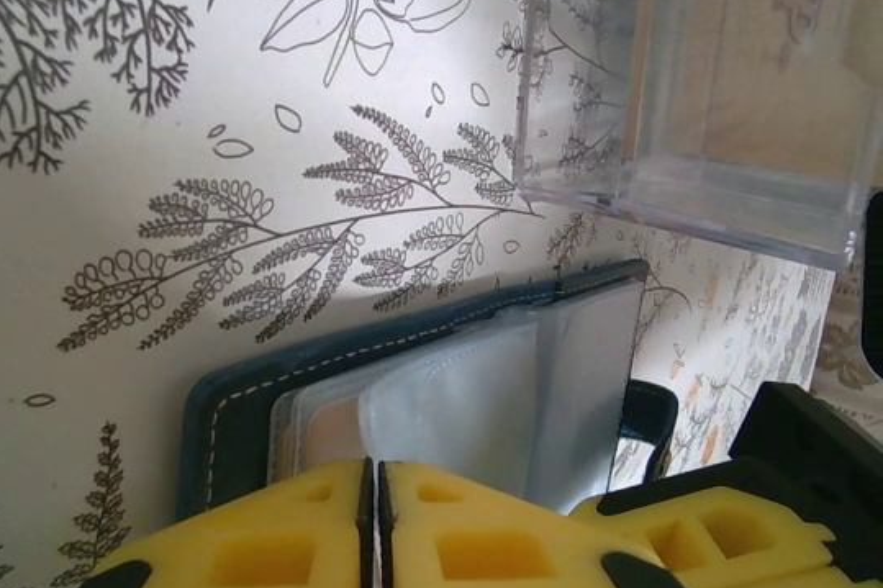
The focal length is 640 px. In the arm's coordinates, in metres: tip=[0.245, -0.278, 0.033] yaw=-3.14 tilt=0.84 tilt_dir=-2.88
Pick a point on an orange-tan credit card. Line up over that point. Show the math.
Orange-tan credit card: at (325, 426)
Going straight down, the gripper lands at: (329, 462)
Gap right in the image ≈ 0.000 m
Gap up in the image ≈ 0.007 m
Image right, in the arm's axes = (cos(yaw), sin(yaw)) = (cos(-3.14), sin(-3.14)) = (-1.000, -0.002)
Image up, in the arm's axes = (-sin(yaw), cos(yaw)) = (0.002, -1.000)
Move = gap right × image right + gap up × image up = 0.000 × (-1.000, -0.002) + 0.007 × (0.002, -1.000) = (0.000, -0.007) m
Target = tip + move = (0.245, -0.278) + (0.000, -0.007) = (0.245, -0.285) m
Length of the move = √(0.000² + (-0.007)²) = 0.007 m
Already lined up (within 0.02 m)? 0.007 < 0.02, so yes
